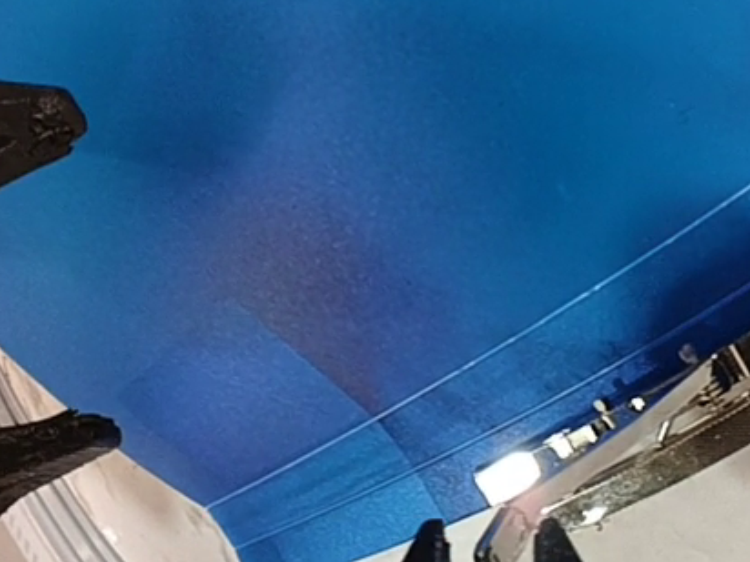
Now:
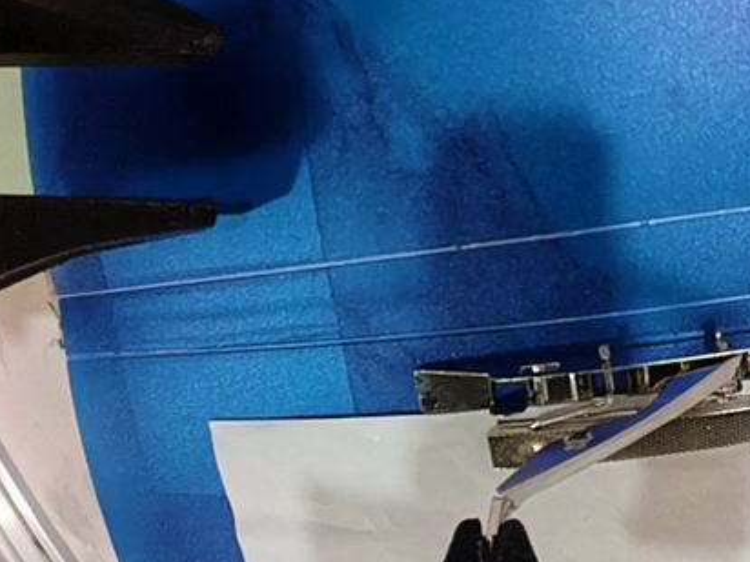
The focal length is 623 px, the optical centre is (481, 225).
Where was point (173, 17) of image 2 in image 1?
moved
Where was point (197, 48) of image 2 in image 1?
moved
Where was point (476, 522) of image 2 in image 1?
on the gripper
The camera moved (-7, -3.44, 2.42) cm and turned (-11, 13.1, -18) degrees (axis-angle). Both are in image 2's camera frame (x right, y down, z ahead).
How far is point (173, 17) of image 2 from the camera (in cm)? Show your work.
In image 1: it moved, so can't triangulate
Depth by eye ~ 11.6 cm
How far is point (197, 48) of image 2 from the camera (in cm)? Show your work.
In image 1: it moved, so can't triangulate
Depth by eye ~ 12.4 cm
